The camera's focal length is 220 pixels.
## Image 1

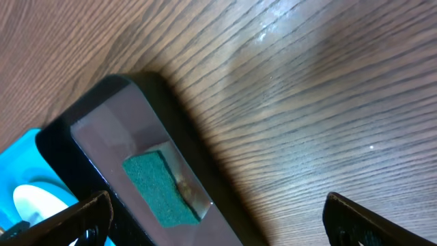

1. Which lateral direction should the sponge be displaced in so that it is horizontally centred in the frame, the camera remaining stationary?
right
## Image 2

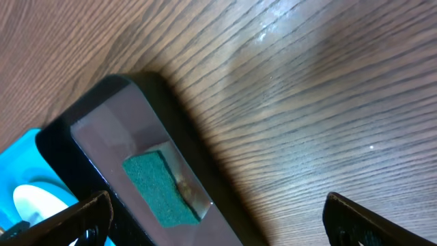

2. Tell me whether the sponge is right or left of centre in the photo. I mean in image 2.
left
